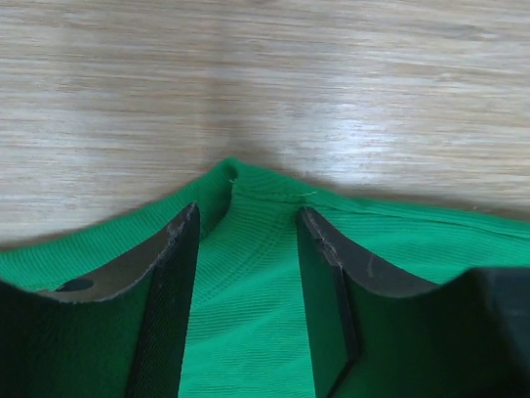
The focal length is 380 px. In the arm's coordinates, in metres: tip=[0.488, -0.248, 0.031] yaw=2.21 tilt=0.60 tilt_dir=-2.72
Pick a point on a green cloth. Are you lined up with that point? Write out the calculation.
Green cloth: pixel (246, 349)
Where the gripper would land if lowered straight down: (248, 204)
Error right in the image: about 0.000 m
Error up in the image: about -0.079 m
Image right, in the arm's axes = (cos(yaw), sin(yaw)) = (cos(2.21), sin(2.21)) = (-0.597, 0.803)
Image up, in the arm's axes = (-sin(yaw), cos(yaw)) = (-0.803, -0.597)
Move = error right * image right + error up * image up = 0.000 * (-0.597, 0.803) + (-0.079) * (-0.803, -0.597) = (0.063, 0.047) m
New position = tip + move = (0.488, -0.248) + (0.063, 0.047) = (0.551, -0.201) m
Length of the move = sqrt(0.063^2 + 0.047^2) = 0.079 m
Lined up (within 0.02 m)? 0.079 >= 0.02, so no
